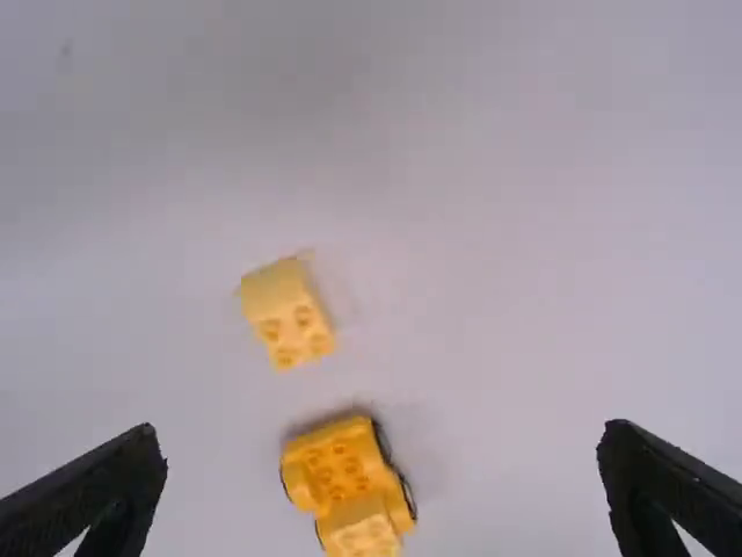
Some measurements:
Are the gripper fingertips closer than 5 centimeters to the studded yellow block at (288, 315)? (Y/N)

N.

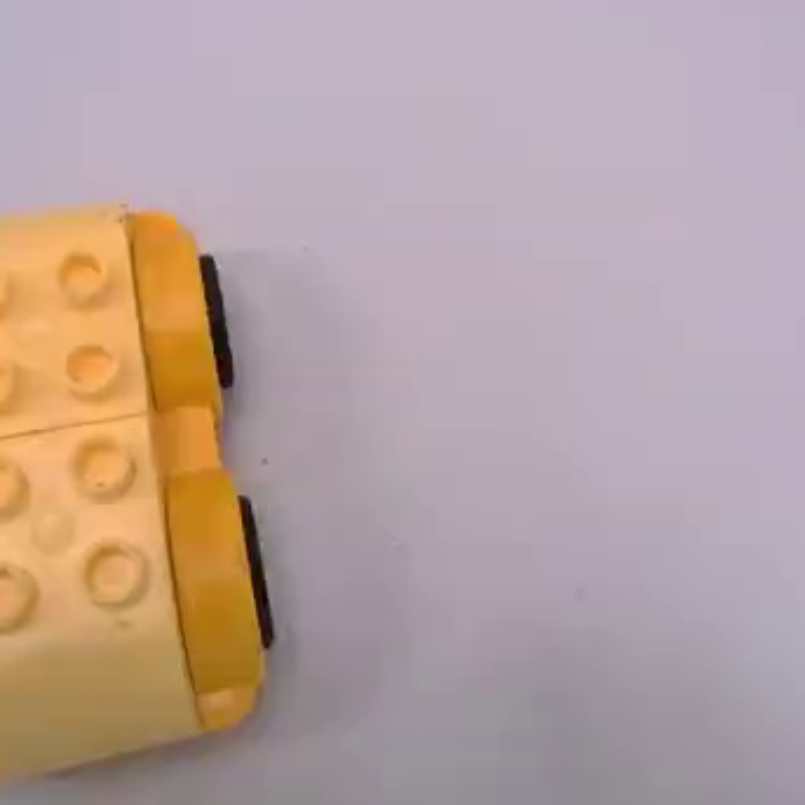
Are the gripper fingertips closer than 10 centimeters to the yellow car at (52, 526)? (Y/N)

Y.

